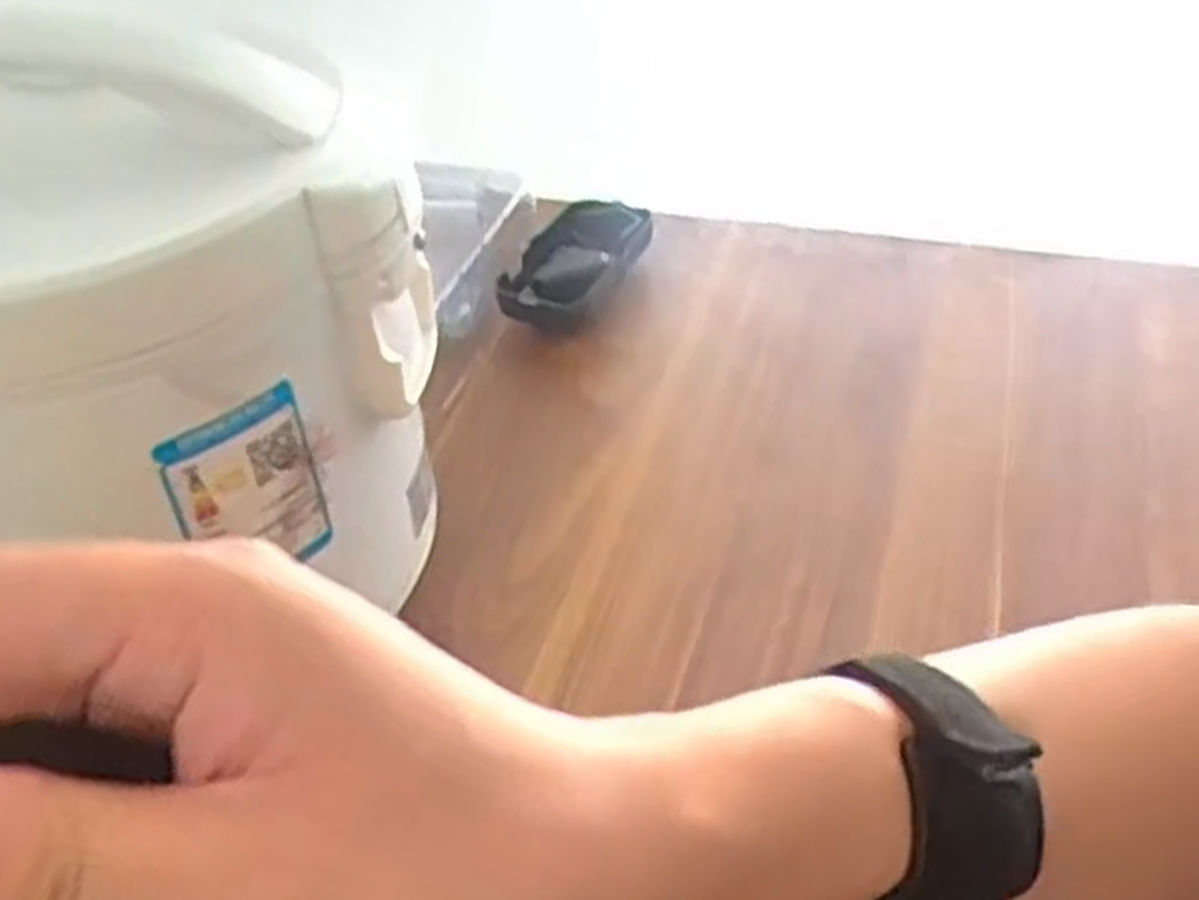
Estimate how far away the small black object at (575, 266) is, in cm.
69.7
